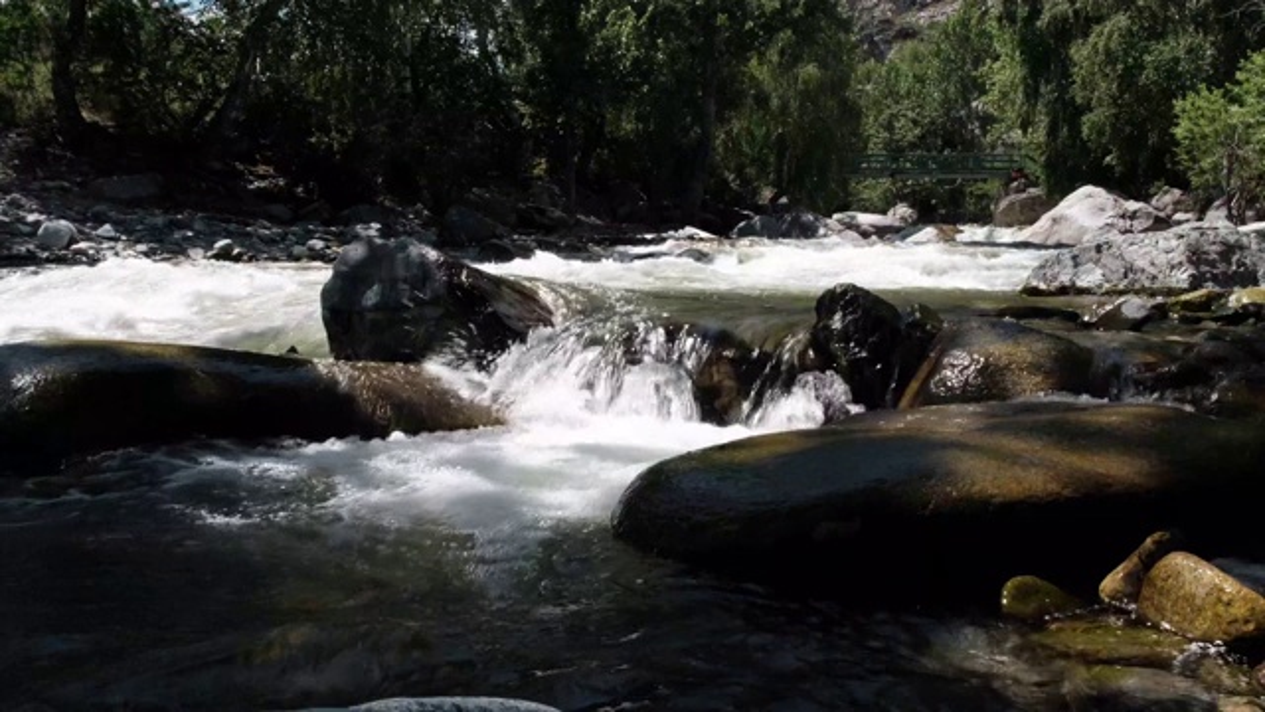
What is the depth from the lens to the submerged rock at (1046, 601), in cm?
400.0
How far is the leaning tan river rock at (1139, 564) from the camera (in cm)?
405.5
